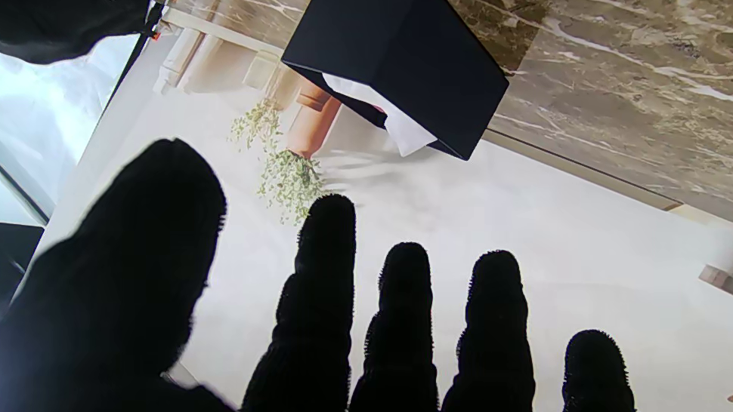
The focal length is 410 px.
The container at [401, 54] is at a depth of 10.4 in.
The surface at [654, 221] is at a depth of 19.7 in.
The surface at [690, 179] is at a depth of 13.8 in.
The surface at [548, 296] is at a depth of 21.2 in.
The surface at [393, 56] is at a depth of 10.3 in.
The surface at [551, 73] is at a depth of 11.7 in.
